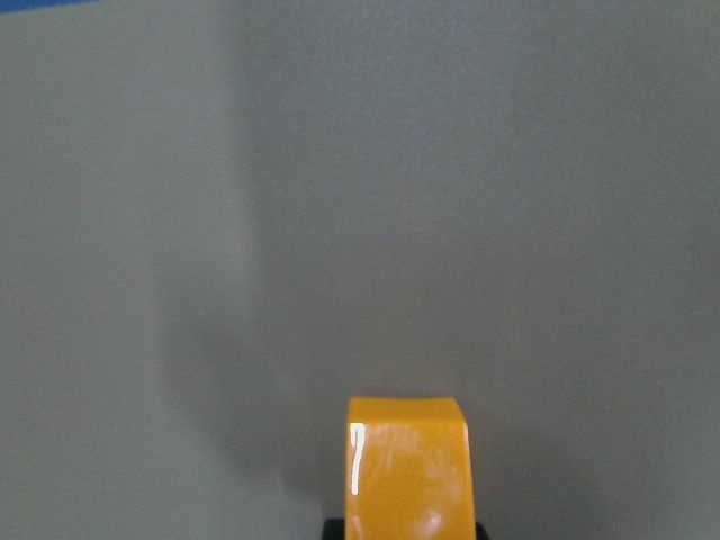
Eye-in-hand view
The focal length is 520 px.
Please tell me the depth of the spot at <231, 200> as seen from the camera. Measure in cm. A rough figure will do.

17 cm.

i need the depth for the spot at <374, 182>
Measure in cm. A rough figure will do.

16 cm.

Kindly provide the distance between the spot at <231, 200> and the spot at <87, 280>. Measure in cm. A rough figure will do.

6 cm.

is the spot at <455, 47> nearer to camera compared to the spot at <8, 401>
Answer yes or no.

Yes.

Camera-to-spot at <87, 280> range, in cm? A rough figure will do.

17 cm.

What depth does the camera see the spot at <591, 366> at, in cm? A rough figure will do.

16 cm.

